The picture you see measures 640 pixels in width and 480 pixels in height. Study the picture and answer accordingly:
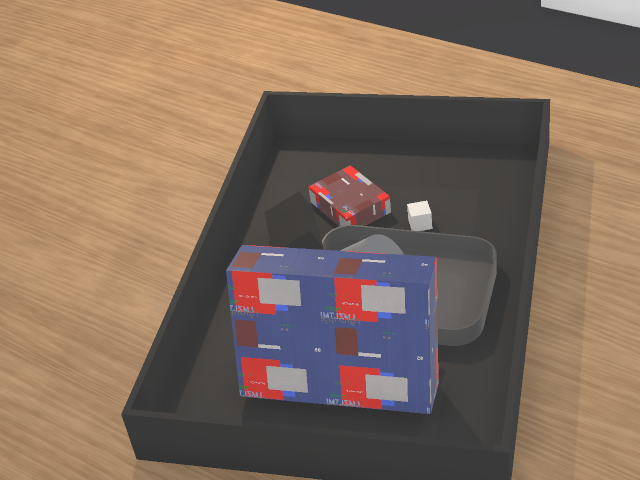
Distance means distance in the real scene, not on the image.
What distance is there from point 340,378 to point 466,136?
1.651ft

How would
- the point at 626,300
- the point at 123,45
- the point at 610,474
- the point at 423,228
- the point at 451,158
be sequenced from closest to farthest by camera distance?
the point at 610,474 → the point at 626,300 → the point at 423,228 → the point at 451,158 → the point at 123,45

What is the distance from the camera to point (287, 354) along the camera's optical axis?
1.231 meters

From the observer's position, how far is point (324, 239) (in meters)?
1.439

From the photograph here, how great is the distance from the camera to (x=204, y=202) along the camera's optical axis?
157.1 cm

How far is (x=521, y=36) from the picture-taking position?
304.2 cm

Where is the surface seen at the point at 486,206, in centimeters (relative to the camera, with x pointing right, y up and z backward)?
(21.7, 4.4, -149.4)

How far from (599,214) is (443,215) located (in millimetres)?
198

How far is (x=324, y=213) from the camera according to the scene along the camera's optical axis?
1.517 metres

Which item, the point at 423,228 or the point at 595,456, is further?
the point at 423,228

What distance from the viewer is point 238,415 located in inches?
49.98

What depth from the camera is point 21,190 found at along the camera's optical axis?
1.640 meters

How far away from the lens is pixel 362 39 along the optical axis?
1.849m

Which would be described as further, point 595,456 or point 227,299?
point 227,299

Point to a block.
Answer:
(293,224)

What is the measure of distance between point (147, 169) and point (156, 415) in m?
0.544

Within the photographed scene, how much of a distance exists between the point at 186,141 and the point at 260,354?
53.8 cm

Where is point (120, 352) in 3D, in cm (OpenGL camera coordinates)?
(-23.8, -13.4, -136.9)

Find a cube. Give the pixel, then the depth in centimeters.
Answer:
(419, 216), 145.6 centimeters
